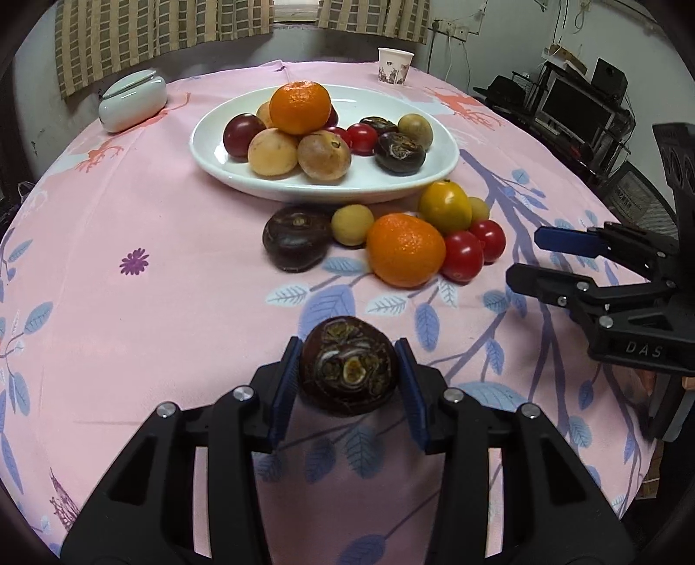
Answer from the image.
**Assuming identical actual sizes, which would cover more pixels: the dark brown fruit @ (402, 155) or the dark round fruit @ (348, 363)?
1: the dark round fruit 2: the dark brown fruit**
1: the dark round fruit

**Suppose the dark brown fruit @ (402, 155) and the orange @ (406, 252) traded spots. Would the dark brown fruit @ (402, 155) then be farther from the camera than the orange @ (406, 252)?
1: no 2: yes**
1: no

